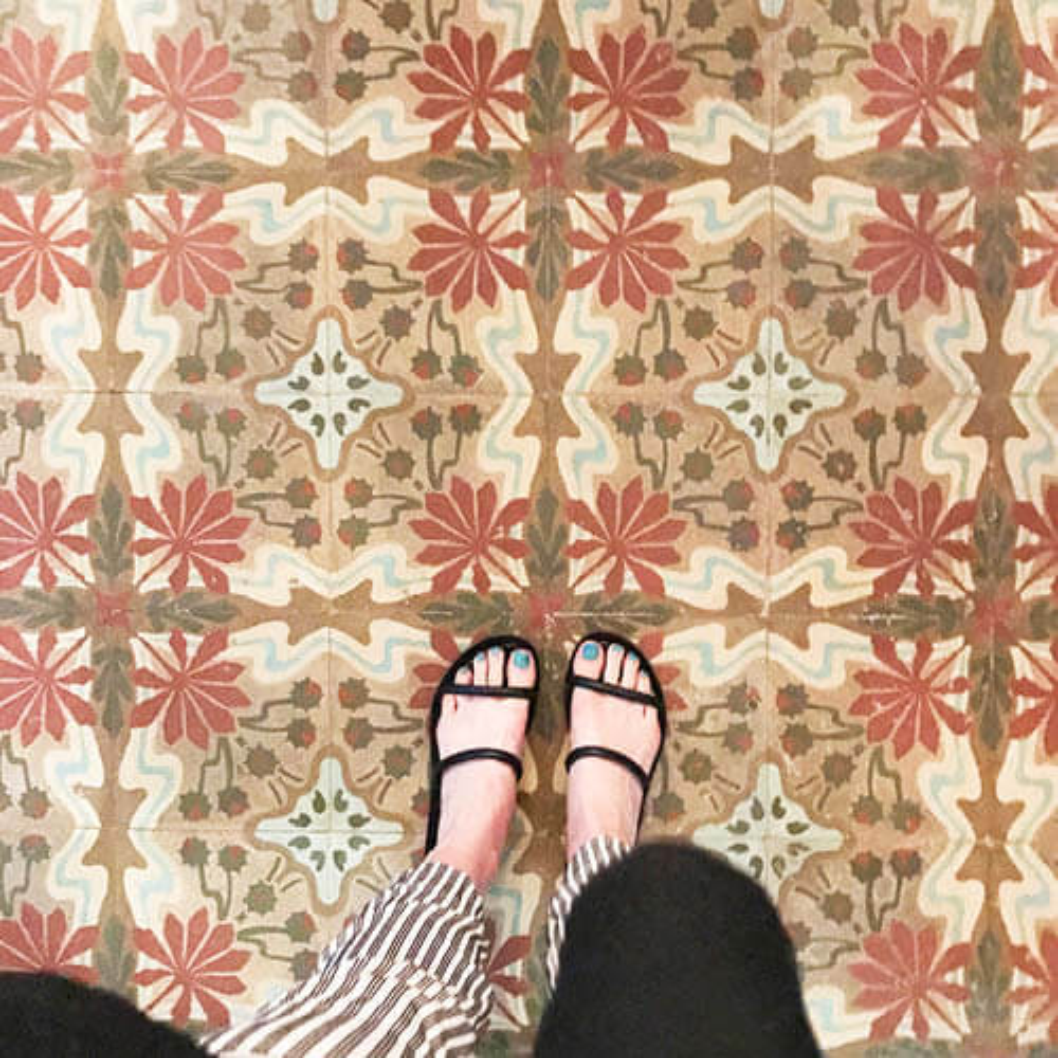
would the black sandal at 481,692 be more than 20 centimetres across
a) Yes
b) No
b
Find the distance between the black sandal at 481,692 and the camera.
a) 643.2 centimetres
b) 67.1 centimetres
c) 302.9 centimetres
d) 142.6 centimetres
d
